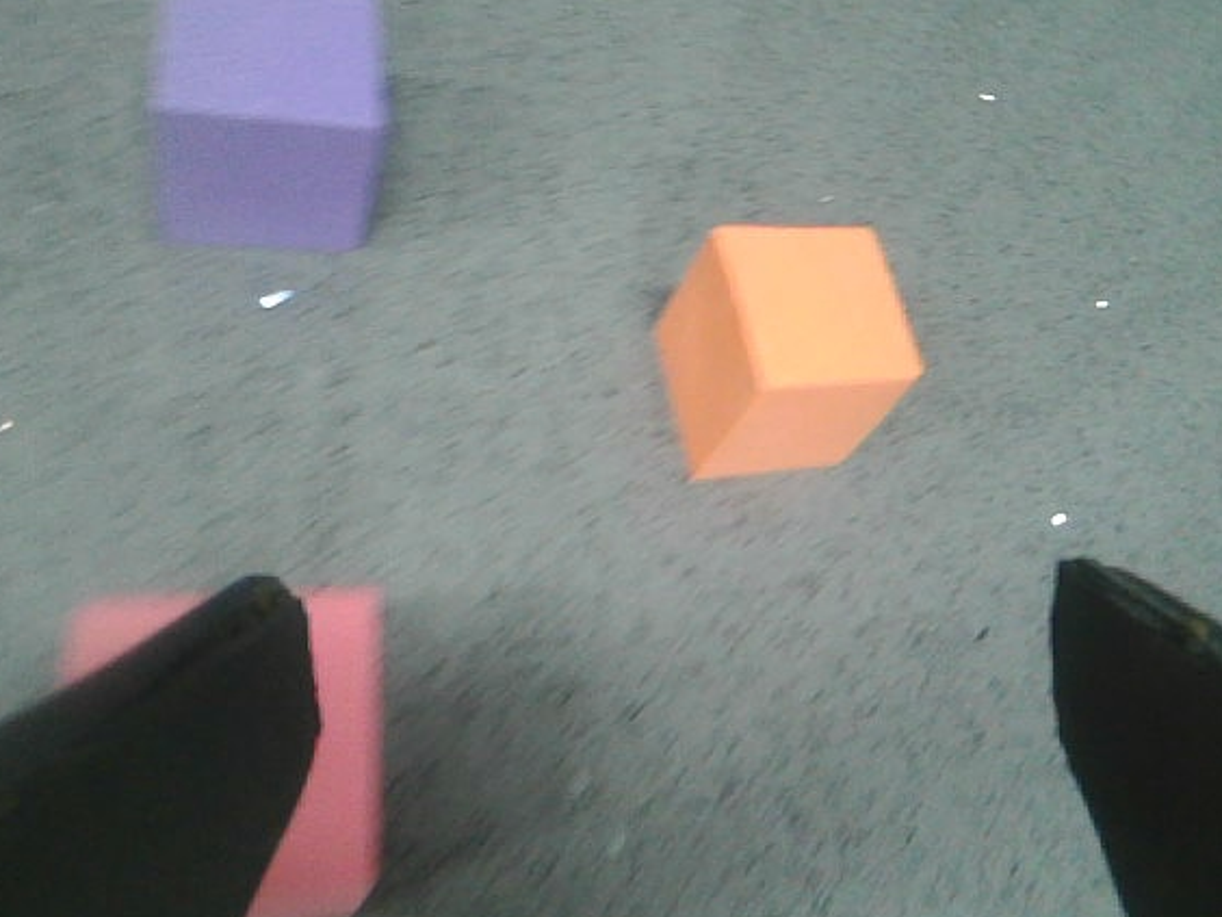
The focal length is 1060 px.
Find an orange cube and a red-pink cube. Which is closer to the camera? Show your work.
Orange cube: at (787, 337), depth ≈ 32.3 cm
Red-pink cube: at (323, 870), depth ≈ 21.1 cm
Compare the depths: 21.1 < 32.3
Closer to the camera: red-pink cube
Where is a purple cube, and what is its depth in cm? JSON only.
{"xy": [267, 98], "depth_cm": 30.3}
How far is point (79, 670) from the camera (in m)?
0.215
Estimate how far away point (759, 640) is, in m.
0.336
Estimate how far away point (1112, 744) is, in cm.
9.1
